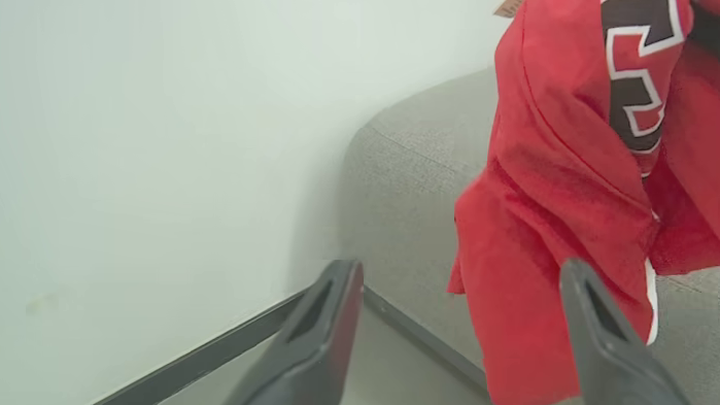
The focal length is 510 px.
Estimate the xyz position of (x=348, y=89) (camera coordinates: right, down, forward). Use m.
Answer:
(-0.011, -0.149, 0.698)

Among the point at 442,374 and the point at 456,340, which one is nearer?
the point at 456,340

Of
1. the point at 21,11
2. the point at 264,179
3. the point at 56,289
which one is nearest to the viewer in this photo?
the point at 21,11

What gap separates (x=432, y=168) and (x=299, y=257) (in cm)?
29.3

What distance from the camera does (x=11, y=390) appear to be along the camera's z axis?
571 mm

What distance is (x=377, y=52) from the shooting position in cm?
70.0

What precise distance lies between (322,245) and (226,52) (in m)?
0.312

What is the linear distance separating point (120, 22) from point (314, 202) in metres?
0.317

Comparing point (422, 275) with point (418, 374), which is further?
point (418, 374)

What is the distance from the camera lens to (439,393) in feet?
2.196

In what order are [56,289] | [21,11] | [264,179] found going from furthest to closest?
[264,179] > [56,289] > [21,11]

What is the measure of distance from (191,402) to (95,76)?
16.43 inches

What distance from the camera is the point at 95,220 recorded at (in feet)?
1.852

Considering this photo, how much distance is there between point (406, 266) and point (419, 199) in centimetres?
9.1

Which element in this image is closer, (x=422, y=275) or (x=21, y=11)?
(x=21, y=11)

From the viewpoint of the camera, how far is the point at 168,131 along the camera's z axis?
0.576 meters

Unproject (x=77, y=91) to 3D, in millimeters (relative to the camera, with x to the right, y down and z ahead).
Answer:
(-252, -99, 513)

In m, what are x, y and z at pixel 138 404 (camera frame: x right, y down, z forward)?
(-0.283, 0.261, 0.674)

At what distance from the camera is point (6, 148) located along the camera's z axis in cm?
49.5

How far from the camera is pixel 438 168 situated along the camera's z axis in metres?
0.548

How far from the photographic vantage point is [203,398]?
690mm

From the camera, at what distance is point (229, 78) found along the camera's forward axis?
59.5cm

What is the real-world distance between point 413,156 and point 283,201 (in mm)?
214
